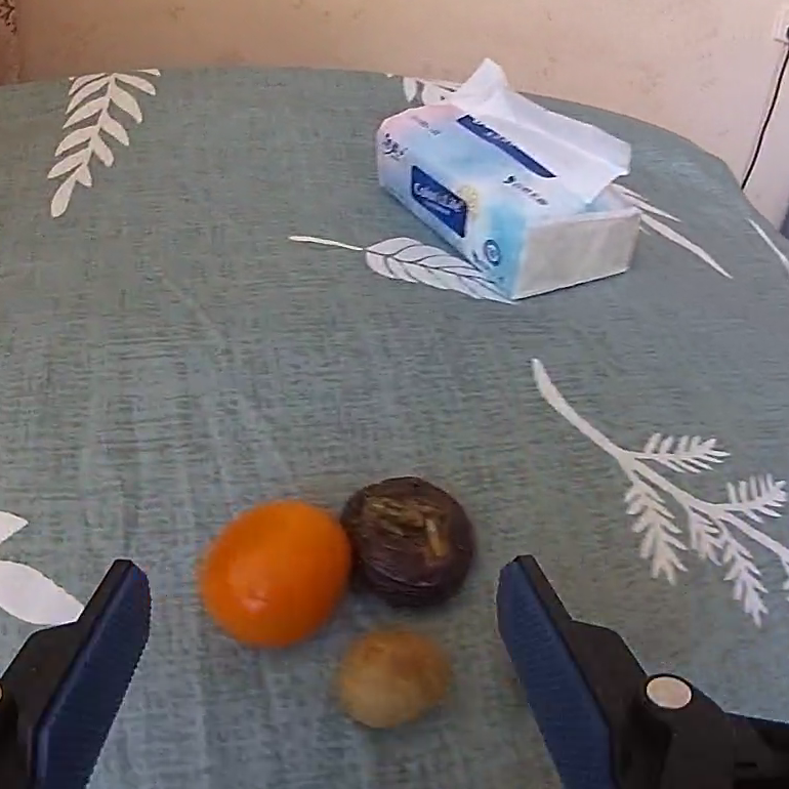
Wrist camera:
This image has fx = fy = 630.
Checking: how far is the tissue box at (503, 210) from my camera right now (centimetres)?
approximately 26.6 cm
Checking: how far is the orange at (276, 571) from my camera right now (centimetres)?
approximately 15.4 cm
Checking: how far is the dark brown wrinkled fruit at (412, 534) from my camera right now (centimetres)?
approximately 17.1 cm
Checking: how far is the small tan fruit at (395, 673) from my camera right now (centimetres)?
approximately 14.2 cm
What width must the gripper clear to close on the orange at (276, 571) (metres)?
approximately 0.036 m
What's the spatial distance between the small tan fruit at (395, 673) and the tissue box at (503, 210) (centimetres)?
approximately 20.6 cm
